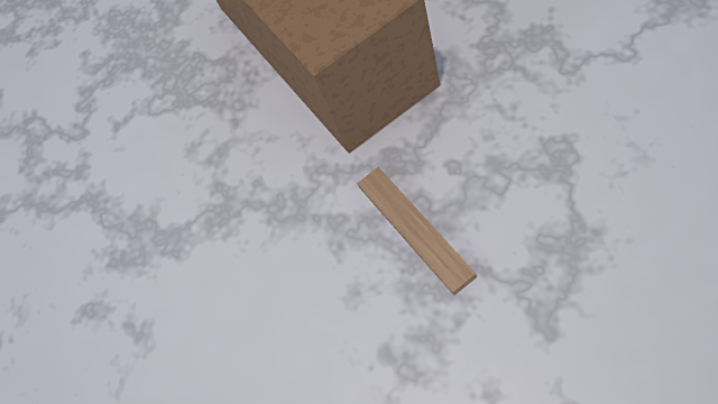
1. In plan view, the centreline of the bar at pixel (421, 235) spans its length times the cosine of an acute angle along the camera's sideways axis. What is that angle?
54 deg
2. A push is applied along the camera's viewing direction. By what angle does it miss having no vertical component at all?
61 deg
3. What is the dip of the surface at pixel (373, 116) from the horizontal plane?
90 deg
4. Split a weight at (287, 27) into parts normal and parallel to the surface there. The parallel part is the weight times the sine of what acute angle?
0 deg
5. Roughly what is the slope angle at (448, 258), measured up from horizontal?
0 deg
